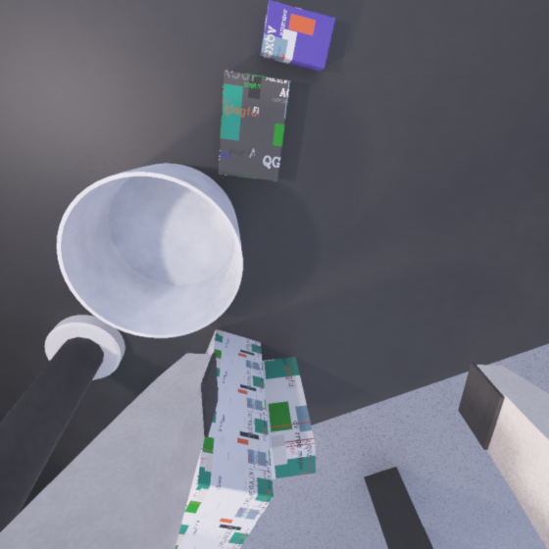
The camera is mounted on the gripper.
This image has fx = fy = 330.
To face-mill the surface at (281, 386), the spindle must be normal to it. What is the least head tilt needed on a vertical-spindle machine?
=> 90 degrees
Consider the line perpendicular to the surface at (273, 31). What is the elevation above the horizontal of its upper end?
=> 90 degrees
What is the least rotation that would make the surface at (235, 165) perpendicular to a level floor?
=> 90 degrees
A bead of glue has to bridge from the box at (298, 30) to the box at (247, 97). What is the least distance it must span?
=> 16 millimetres
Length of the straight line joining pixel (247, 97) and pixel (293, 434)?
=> 344 millimetres
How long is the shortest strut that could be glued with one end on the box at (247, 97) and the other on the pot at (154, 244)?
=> 11 millimetres
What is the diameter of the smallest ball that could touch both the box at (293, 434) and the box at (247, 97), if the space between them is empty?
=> 251 millimetres
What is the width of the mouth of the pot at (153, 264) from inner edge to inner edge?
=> 149 millimetres
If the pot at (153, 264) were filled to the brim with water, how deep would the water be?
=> 97 millimetres
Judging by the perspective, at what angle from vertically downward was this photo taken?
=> 26 degrees
